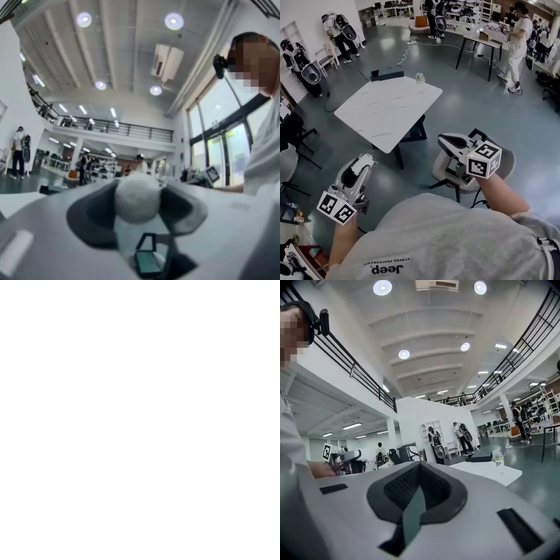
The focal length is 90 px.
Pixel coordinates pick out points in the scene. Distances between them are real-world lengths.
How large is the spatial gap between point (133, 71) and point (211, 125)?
471.2 cm

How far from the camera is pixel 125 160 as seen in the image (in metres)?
8.916

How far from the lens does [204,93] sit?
306.9 centimetres

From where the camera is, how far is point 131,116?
5.354 m

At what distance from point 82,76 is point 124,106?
3.703 m

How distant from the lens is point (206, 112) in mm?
3023

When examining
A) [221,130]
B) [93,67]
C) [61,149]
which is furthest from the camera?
[61,149]

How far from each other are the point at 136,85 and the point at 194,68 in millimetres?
3615

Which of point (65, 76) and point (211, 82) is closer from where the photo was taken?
point (211, 82)

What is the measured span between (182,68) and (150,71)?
67.85 inches

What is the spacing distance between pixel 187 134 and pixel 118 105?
4252 mm

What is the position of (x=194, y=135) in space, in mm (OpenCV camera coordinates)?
(2427, -184, 3822)

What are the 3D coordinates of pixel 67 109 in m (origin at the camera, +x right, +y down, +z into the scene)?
(-7.072, -2.897, 7.251)

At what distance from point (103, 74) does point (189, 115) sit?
5.652m

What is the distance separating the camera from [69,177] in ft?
11.413

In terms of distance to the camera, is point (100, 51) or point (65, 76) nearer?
point (100, 51)

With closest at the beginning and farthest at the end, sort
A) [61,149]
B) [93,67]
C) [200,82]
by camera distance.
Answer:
[200,82] → [93,67] → [61,149]

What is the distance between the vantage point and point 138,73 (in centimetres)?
438.2

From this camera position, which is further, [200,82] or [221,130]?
[200,82]

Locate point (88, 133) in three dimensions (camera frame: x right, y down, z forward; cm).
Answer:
(-278.8, -35.9, 454.8)

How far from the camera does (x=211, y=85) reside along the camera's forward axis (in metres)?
2.655

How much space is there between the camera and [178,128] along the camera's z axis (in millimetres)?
4707

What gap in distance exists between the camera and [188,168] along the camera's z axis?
10.150 ft
